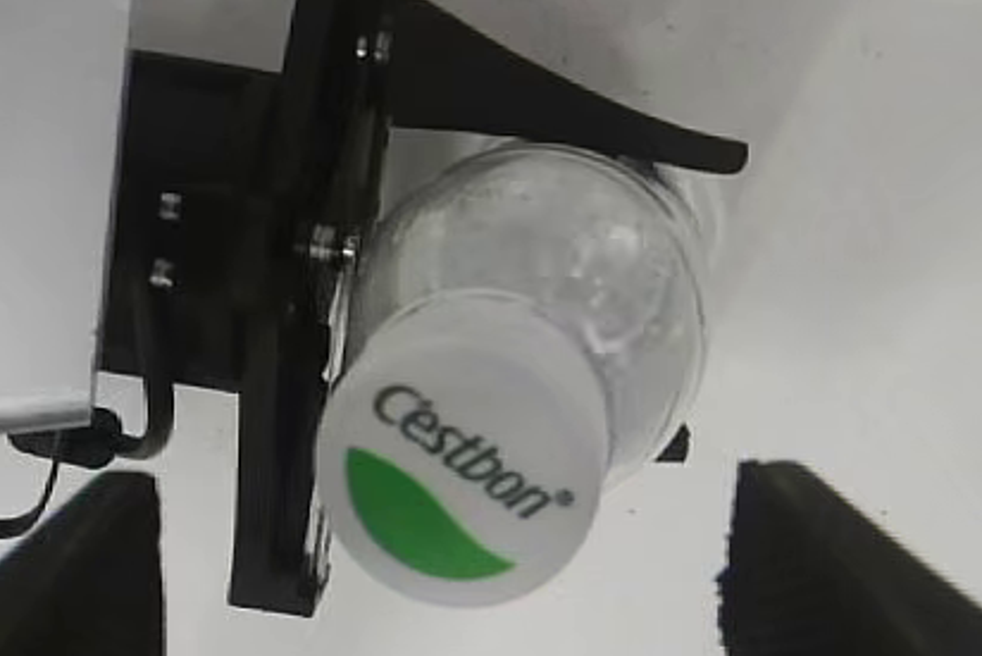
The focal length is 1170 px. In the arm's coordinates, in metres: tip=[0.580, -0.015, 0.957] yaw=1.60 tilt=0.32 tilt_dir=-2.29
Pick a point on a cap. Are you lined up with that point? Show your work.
Cap: at (458, 478)
Going straight down, the gripper lands at: (456, 536)
Offset right in the image ≈ 0.000 m
Offset up in the image ≈ 0.006 m
Image right, in the arm's axes = (cos(yaw), sin(yaw)) = (cos(1.60), sin(1.60)) = (-0.029, 1.000)
Image up, in the arm's axes = (-sin(yaw), cos(yaw)) = (-1.000, -0.029)
Move = offset right × image right + offset up × image up = 0.000 × (-0.029, 1.000) + 0.006 × (-1.000, -0.029) = (-0.006, 0.000) m
Goal = tip + move = (0.580, -0.015) + (-0.006, 0.000) = (0.574, -0.015) m
Length of the move = √((-0.006)² + 0.000²) = 0.006 m
Lined up (within 0.02 m)? 0.006 < 0.02, so yes
